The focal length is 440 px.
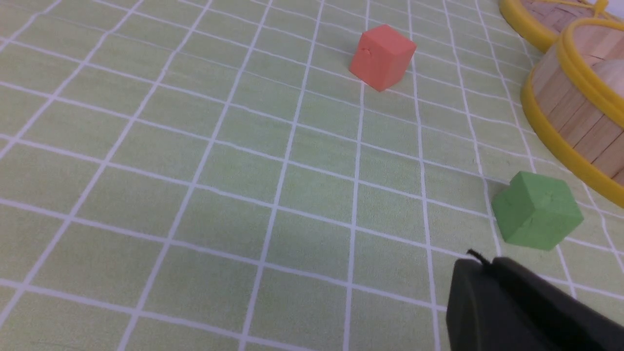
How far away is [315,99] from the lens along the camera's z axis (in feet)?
1.088

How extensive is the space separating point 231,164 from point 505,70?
0.331 metres

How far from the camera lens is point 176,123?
275mm

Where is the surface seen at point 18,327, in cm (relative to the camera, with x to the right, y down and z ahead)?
(-11.8, 5.8, 17.6)

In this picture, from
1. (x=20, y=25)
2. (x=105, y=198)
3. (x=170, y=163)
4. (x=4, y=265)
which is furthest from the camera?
(x=20, y=25)

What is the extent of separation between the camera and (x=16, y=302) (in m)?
0.182

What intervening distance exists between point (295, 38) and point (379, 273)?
23.3 cm

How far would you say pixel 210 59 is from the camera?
0.330m

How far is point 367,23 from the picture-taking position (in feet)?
1.458

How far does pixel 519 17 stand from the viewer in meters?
0.539

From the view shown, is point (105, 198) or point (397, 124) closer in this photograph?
point (105, 198)

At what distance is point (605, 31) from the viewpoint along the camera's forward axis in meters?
0.450

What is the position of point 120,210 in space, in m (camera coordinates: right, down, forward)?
(-0.098, 0.015, 0.223)

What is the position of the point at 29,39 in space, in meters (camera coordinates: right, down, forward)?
(-0.188, -0.094, 0.291)

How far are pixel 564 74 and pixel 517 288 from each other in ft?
1.095

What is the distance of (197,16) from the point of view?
0.365 m

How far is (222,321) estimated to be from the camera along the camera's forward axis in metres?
0.199

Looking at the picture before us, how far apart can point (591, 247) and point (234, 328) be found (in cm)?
25.1

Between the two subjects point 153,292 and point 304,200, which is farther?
point 304,200

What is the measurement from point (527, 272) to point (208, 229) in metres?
0.164

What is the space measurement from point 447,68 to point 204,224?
29.9 cm

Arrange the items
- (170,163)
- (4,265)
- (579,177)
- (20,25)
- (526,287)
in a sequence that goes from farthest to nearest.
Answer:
(579,177), (20,25), (170,163), (4,265), (526,287)

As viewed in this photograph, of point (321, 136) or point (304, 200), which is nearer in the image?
point (304, 200)
